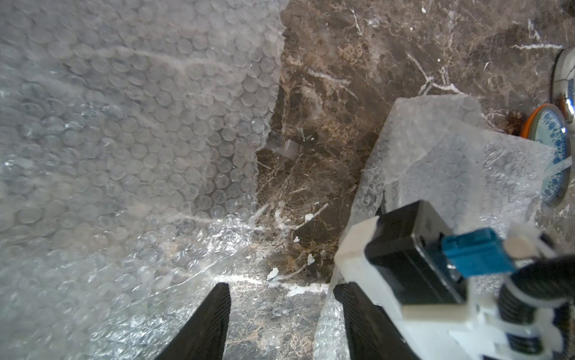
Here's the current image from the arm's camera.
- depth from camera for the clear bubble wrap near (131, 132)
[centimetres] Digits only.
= 13.7
